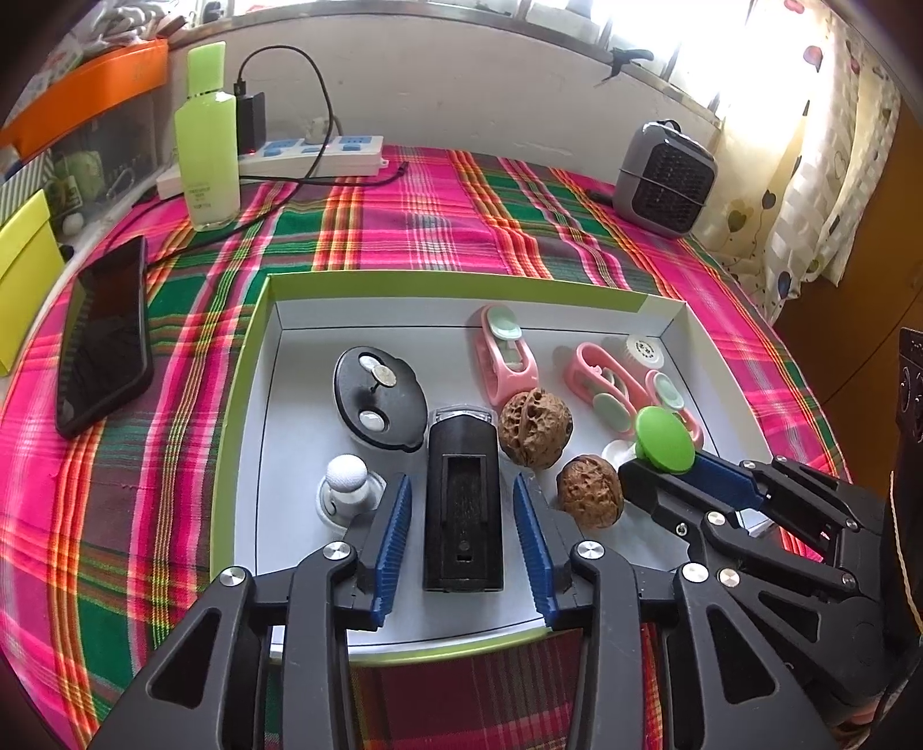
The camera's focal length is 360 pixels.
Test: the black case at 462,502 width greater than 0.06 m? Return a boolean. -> false
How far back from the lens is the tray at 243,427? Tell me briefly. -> I'd say 0.108 m.
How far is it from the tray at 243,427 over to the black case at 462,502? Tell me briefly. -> Best guess: 0.081 m.
